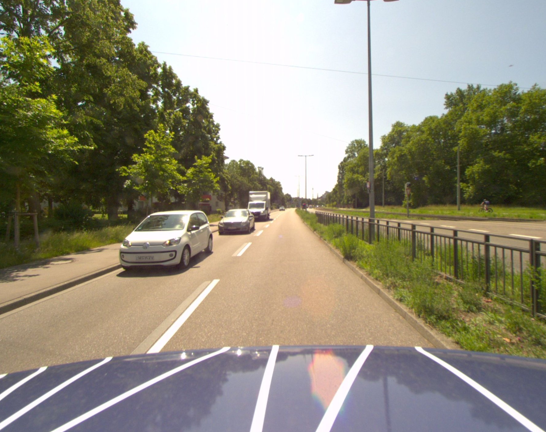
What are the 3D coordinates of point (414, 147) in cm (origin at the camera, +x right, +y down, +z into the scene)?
(3178, -1551, 6178)

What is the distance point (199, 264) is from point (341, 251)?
13.5ft

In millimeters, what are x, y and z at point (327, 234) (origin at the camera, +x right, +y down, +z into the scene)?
(2286, 776, 11754)

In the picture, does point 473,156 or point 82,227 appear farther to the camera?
point 473,156

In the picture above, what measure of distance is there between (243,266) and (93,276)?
12.0ft

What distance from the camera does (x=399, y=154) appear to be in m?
62.7

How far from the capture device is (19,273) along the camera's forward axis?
700 centimetres

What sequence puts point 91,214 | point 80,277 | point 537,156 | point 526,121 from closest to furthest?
1. point 80,277
2. point 91,214
3. point 537,156
4. point 526,121

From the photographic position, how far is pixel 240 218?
55.7ft

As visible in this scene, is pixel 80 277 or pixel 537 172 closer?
pixel 80 277

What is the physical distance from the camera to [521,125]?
47426mm

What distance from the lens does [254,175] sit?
66245 millimetres

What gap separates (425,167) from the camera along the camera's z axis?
2366 inches

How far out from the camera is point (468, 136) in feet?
168

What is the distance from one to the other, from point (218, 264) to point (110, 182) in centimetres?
1641

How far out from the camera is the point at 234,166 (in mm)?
58239

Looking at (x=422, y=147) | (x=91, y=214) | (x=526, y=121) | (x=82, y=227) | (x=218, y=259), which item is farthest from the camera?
(x=422, y=147)

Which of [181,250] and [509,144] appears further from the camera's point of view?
[509,144]

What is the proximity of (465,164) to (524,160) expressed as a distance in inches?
374

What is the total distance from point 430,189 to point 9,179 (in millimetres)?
67205

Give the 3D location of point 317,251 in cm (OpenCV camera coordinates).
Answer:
(160, 125, 995)

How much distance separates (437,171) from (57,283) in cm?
6399

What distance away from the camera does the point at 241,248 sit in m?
11.0
